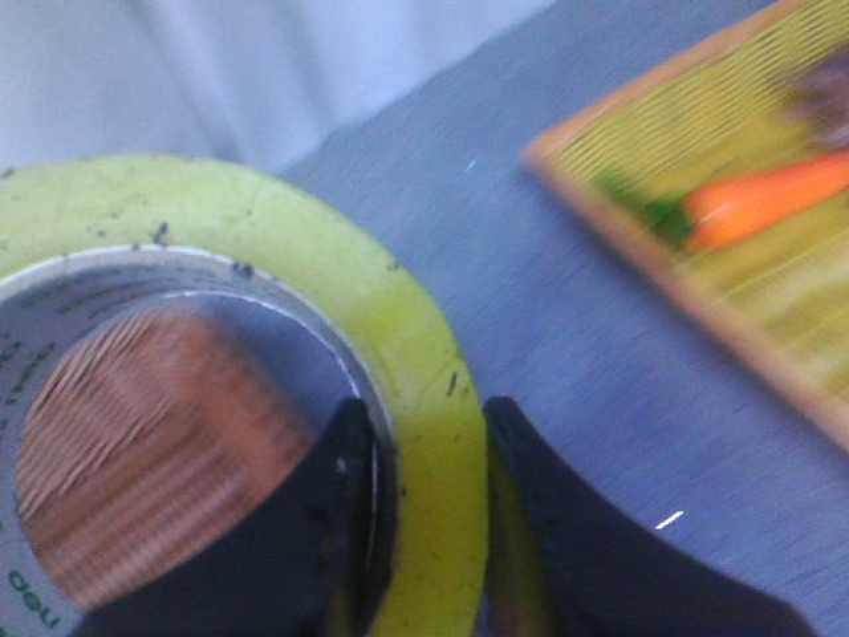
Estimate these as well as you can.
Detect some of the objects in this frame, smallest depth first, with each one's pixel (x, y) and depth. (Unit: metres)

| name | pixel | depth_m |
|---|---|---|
| brown wooden block | [157, 433] | 0.361 |
| orange carrot | [722, 211] | 0.380 |
| yellow woven tray | [778, 297] | 0.385 |

